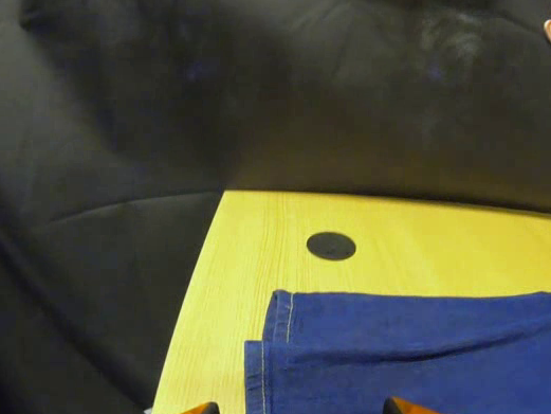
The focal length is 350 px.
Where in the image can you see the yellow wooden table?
(430, 244)

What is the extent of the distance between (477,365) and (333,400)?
0.14 m

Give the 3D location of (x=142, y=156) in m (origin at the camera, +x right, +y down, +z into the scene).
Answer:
(-0.197, -0.092, 0.473)

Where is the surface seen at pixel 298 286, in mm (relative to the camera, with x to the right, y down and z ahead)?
(25, 97, 354)

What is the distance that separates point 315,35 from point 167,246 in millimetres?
438

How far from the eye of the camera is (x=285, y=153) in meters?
0.48

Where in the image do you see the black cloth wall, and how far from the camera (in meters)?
(260, 91), 0.422 meters

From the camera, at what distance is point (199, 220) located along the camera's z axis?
0.55 meters

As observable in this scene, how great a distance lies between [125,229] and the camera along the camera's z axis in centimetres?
53.8

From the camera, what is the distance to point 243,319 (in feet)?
1.00

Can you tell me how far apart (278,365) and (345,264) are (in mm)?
182

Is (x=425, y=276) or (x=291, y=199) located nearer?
(x=425, y=276)

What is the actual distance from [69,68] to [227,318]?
44.1cm

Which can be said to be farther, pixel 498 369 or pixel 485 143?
pixel 485 143

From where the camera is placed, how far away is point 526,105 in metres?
0.40

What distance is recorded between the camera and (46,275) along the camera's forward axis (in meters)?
0.51

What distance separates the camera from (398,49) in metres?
0.37

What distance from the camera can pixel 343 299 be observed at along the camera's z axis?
0.33 metres

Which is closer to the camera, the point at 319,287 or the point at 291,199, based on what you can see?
the point at 319,287
